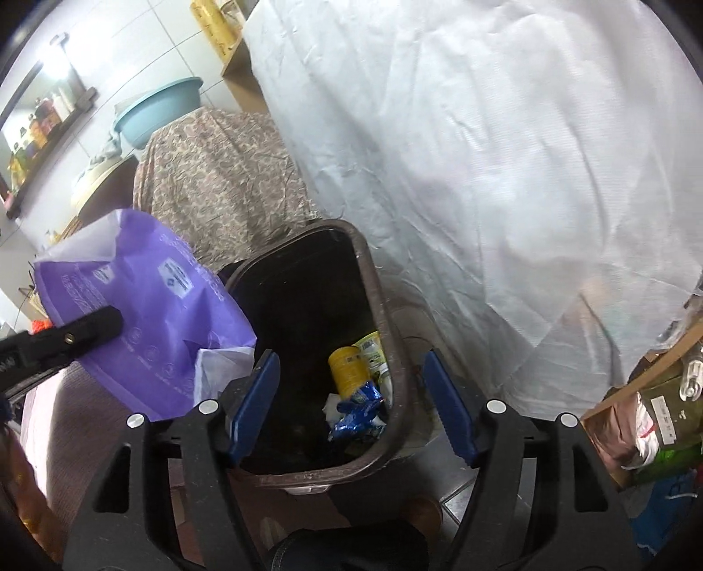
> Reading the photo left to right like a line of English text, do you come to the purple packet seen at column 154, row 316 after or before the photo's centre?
before
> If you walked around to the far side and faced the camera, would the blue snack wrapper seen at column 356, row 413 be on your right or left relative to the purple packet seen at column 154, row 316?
left
